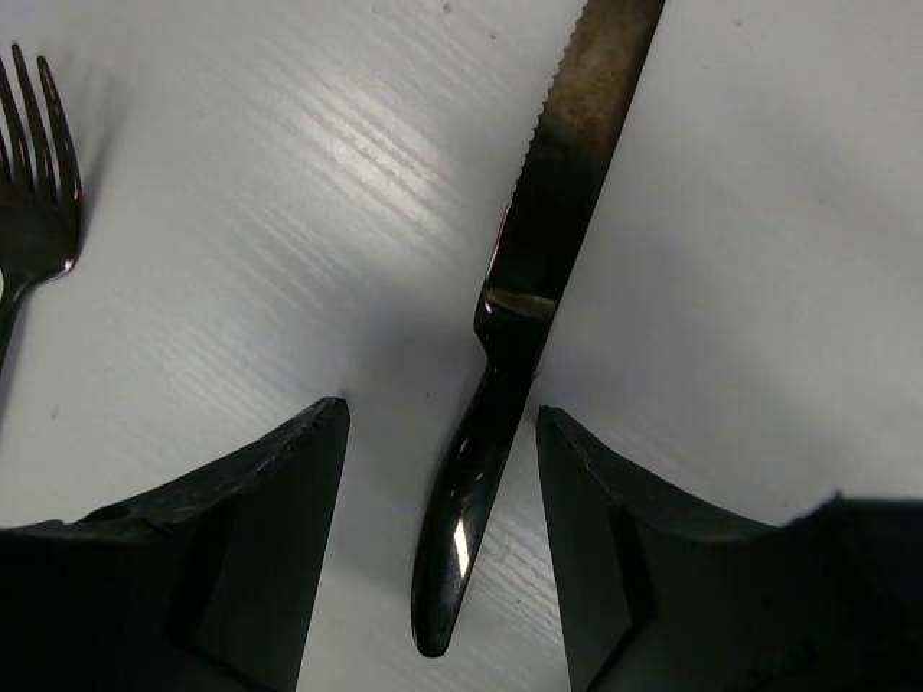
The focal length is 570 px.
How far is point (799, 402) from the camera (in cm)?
15.0
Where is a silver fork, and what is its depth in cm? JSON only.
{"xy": [39, 202], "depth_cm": 14.2}
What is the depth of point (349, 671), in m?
0.181
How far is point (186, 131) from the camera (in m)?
0.138
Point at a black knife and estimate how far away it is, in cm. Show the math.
Pixel: (568, 157)
Endpoints: (478, 305), (549, 329)
Apparent size = sqrt((549 - 478)^2 + (329 - 305)^2) = 75 px
True size ≈ 1.9 cm
Distance from the camera = focal length * true size / apparent size = 570 * 1.9 / 75 = 14.4 cm
